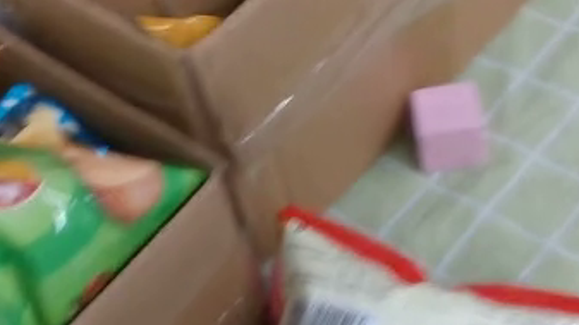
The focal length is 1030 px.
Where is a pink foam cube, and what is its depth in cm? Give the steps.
Pixel: (447, 112)
Edges: (442, 87), (456, 168)
Span in pixels = sqrt((456 - 442)^2 + (168 - 87)^2) = 82 px
True span: about 5.2 cm
Depth = focal length * true span / span in pixels = 1030 * 5.2 / 82 = 65.3 cm
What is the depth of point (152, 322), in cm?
46.0
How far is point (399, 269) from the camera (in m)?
0.485
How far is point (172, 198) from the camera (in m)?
0.449
